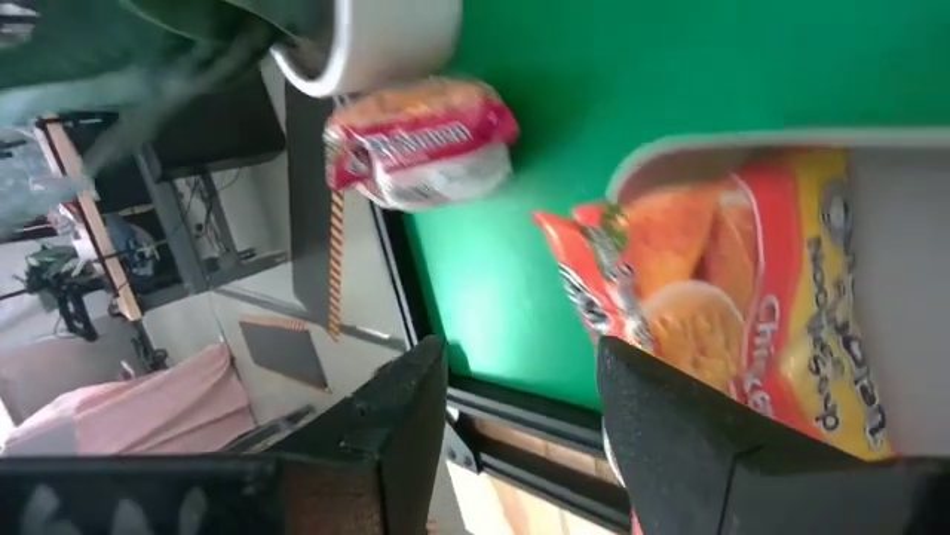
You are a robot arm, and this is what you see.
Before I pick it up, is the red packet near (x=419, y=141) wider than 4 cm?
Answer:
yep
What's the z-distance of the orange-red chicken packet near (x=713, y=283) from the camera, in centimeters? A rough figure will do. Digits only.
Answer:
14
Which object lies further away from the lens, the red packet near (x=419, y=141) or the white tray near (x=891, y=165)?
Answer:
red packet
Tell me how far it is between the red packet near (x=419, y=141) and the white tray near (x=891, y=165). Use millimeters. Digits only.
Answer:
180
